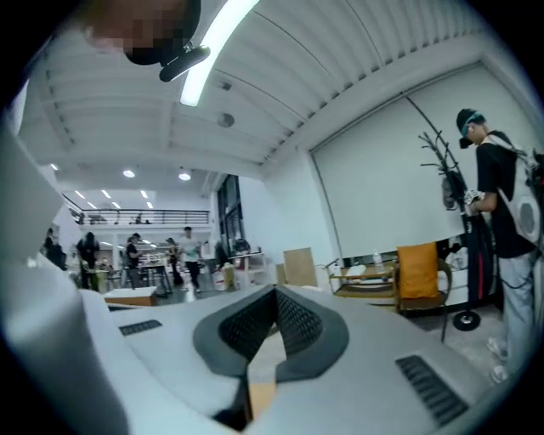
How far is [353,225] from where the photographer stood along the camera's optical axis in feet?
5.062

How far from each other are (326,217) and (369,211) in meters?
0.560

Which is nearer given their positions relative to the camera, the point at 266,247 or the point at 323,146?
the point at 323,146

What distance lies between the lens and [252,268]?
2384mm

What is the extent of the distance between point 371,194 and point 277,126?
170.1cm

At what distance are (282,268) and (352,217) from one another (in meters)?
1.455

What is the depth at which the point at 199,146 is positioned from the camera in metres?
1.768

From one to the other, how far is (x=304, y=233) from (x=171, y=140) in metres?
2.518

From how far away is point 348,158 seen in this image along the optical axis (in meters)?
1.564

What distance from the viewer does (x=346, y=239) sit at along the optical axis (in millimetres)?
1610

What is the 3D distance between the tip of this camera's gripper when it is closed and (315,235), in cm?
178.1

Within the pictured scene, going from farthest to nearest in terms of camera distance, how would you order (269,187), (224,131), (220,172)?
1. (269,187)
2. (220,172)
3. (224,131)

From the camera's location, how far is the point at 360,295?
3.334ft

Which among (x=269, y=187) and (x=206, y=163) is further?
(x=269, y=187)

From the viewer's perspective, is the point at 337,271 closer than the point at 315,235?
Yes

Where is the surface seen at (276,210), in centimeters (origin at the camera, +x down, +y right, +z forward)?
(-21.2, 4.5, 243.8)

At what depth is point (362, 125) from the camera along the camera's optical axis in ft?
4.393

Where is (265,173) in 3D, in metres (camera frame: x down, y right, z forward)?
(-1.025, -0.187, 2.657)

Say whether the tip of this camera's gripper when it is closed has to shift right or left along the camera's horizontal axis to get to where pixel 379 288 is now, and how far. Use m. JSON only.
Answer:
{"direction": "right", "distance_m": 1.078}

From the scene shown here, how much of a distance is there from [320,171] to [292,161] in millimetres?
516

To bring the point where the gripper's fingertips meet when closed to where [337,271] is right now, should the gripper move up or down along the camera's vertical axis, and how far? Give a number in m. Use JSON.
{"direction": "down", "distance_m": 0.473}

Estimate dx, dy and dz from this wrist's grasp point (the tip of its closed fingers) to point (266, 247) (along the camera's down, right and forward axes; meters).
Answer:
(0.504, -0.160, 2.574)

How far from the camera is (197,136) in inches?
61.58

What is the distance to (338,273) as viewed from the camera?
3.965ft

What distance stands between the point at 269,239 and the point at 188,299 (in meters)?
2.057

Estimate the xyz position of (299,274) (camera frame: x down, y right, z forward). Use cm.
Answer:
(85.0, 40.1, 193.5)

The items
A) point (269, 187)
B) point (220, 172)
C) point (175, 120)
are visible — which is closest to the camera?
point (175, 120)
